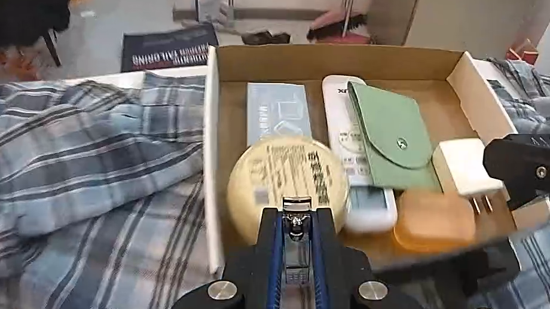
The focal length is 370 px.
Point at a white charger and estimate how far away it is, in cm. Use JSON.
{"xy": [467, 165], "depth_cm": 26.2}
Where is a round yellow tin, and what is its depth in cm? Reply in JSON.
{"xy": [287, 184], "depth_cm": 20.3}
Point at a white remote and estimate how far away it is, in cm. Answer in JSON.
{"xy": [356, 150], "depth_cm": 26.4}
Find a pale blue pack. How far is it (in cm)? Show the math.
Location: (277, 112)
Endpoints: (246, 115), (308, 108)
Size in the image = sqrt((308 - 246)**2 + (115 - 108)**2) = 62 px
Physical size ~ 4.7 cm
Distance from the camera = focal length * physical size / size in the image = 370 * 4.7 / 62 = 28.0 cm
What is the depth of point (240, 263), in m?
0.093
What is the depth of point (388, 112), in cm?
28.8
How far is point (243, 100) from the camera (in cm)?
30.1
